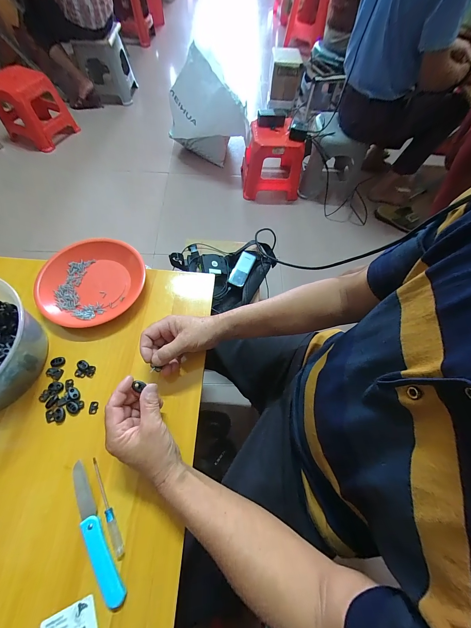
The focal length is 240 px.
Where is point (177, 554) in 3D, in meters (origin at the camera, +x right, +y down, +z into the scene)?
(-0.076, 0.315, 0.316)

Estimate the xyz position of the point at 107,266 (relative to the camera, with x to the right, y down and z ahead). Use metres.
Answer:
(-0.264, -0.098, 0.500)

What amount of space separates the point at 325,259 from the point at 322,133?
657mm

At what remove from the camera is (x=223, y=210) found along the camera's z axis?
4.736 ft

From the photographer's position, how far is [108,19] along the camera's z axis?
122.7 cm

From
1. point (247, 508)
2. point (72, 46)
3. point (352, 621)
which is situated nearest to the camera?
point (352, 621)

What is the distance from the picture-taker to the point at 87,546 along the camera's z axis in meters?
0.312

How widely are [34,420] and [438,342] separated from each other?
0.531 m

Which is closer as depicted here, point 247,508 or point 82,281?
point 247,508

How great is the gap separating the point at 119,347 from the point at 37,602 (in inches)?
12.69

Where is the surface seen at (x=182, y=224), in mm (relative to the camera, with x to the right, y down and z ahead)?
(-311, -528, 1428)

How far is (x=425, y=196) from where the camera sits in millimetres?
1415

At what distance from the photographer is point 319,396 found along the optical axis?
0.358 metres

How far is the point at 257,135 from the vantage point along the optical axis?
1.230 metres

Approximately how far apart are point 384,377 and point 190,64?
4.647ft

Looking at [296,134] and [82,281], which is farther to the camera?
[296,134]

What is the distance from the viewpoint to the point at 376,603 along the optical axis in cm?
21.1

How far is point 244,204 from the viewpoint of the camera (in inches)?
56.01

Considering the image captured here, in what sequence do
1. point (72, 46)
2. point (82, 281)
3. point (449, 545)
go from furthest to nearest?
point (72, 46) → point (82, 281) → point (449, 545)

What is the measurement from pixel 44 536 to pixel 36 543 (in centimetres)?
1.1

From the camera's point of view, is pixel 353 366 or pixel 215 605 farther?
pixel 215 605

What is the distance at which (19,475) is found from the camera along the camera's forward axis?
34.2 centimetres

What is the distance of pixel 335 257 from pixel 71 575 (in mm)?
1625
